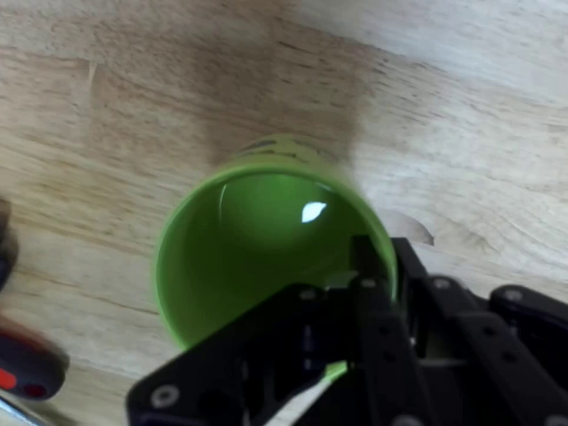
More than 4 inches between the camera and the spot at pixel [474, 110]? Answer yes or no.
yes
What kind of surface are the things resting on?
A light wood-grain surface
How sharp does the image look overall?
The image is somewhat soft and slightly blurry.
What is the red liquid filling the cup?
There's no red liquid; the cup looks empty.
